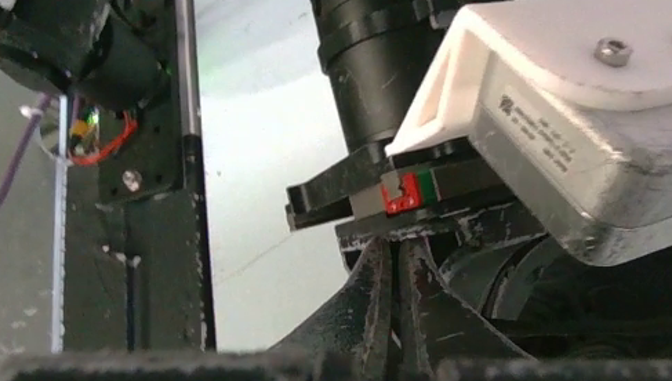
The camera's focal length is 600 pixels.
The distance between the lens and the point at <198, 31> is 499mm.
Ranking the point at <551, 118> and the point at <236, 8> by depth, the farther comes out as the point at <236, 8>.
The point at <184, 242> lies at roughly 445mm from the camera.
